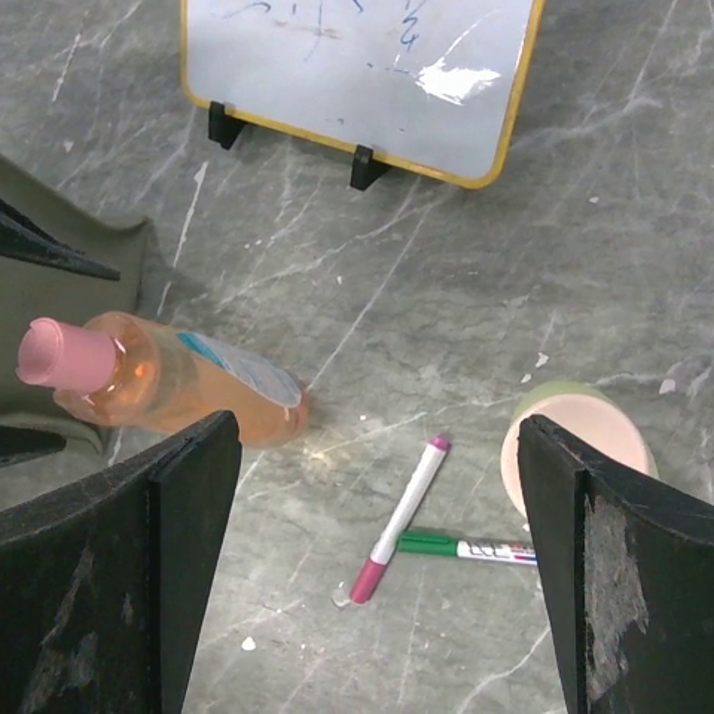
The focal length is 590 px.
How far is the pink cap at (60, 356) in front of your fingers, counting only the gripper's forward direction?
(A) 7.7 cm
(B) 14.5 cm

(A) 7.7 cm

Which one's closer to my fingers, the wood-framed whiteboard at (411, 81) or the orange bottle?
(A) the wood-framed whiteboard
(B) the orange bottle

(B) the orange bottle

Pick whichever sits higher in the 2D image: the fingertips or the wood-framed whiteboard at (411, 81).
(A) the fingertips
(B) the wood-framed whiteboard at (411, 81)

(B) the wood-framed whiteboard at (411, 81)

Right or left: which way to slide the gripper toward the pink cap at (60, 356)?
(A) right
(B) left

(B) left

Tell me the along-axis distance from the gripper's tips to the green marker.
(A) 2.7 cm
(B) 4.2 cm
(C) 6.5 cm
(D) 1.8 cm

(C) 6.5 cm

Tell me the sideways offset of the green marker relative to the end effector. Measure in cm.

right: 1.2 cm

